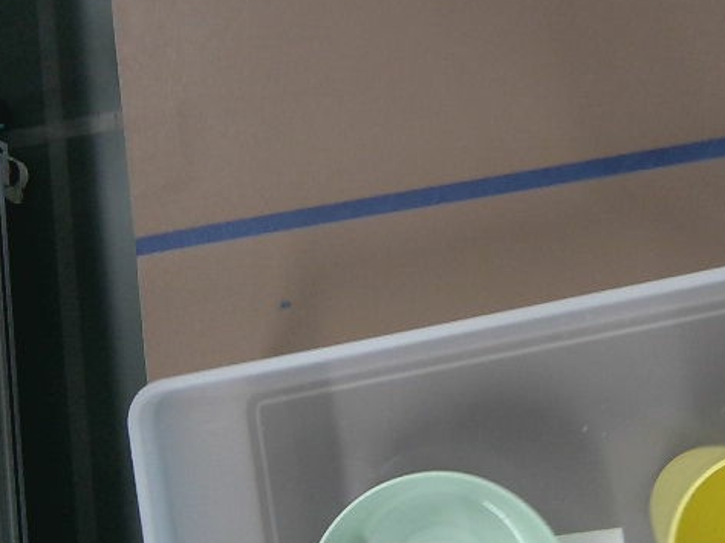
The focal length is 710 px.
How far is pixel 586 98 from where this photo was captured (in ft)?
1.19

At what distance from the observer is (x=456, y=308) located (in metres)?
0.36

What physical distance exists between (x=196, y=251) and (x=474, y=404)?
16.8 cm

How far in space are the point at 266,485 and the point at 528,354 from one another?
148mm

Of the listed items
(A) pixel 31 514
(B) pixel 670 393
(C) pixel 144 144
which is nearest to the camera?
(B) pixel 670 393

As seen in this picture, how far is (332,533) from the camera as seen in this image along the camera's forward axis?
0.32 m

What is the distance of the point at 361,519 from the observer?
347 millimetres

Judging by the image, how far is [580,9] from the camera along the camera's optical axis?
14.43 inches

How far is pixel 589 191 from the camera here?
35.7 cm

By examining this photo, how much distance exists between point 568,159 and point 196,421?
235 mm

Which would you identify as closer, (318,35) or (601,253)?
(601,253)

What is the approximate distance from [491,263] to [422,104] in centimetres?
9.3

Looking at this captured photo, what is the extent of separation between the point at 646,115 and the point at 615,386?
0.14m

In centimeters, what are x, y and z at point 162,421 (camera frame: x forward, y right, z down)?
(29.4, -8.0, 6.0)

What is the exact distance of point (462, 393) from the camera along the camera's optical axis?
1.169 ft

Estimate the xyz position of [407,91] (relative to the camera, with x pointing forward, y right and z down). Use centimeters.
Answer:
(37.8, 2.4, -9.7)

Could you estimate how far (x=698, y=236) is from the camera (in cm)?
34.6

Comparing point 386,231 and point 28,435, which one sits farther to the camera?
point 28,435

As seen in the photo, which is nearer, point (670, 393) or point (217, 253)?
point (670, 393)

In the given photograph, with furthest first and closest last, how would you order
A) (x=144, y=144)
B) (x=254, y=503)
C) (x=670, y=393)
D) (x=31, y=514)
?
(x=31, y=514), (x=144, y=144), (x=254, y=503), (x=670, y=393)

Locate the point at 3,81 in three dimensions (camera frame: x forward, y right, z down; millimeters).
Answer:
(1331, -655, -348)

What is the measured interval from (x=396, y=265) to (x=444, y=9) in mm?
141

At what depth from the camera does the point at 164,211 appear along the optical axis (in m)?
0.40
